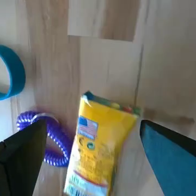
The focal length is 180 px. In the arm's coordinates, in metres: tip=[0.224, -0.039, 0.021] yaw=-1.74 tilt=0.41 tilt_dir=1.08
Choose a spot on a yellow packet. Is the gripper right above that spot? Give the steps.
Yellow packet: at (100, 144)
Going straight down, the gripper lands at: (93, 130)
Gap right in the picture ≈ 0.005 m
Gap up in the picture ≈ -0.009 m
Picture right, in the arm's axes = (cos(yaw), sin(yaw)) = (cos(-1.74), sin(-1.74)) = (-0.168, -0.986)
Picture up, in the arm's axes = (-sin(yaw), cos(yaw)) = (0.986, -0.168)
Move = gap right * picture right + gap up * picture up = 0.005 * (-0.168, -0.986) + (-0.009) * (0.986, -0.168) = (-0.010, -0.003) m
New position = tip + move = (0.224, -0.039) + (-0.010, -0.003) = (0.214, -0.042) m
Length of the move = sqrt((-0.010)^2 + (-0.003)^2) = 0.010 m
Lined up (within 0.02 m)? 0.010 < 0.02, so yes
